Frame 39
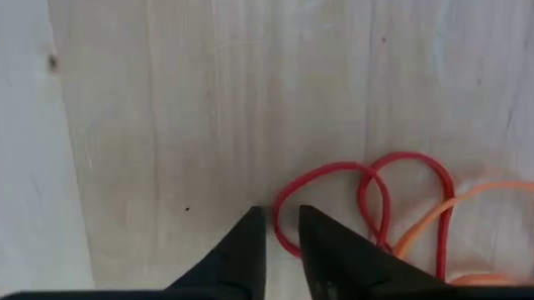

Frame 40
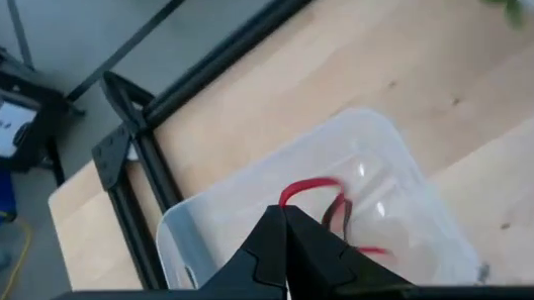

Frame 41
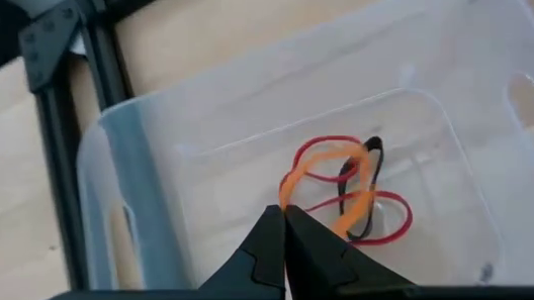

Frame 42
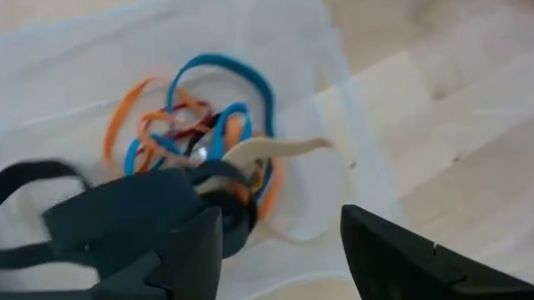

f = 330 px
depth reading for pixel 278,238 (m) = 0.220
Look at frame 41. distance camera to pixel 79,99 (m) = 0.269
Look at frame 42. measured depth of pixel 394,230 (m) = 0.085
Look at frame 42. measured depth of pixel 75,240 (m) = 0.126
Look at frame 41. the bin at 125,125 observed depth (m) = 0.239
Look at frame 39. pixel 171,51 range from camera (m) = 0.094
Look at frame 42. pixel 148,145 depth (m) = 0.197
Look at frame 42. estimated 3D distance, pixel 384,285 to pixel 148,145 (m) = 0.159
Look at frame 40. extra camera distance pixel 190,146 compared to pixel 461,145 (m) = 0.091
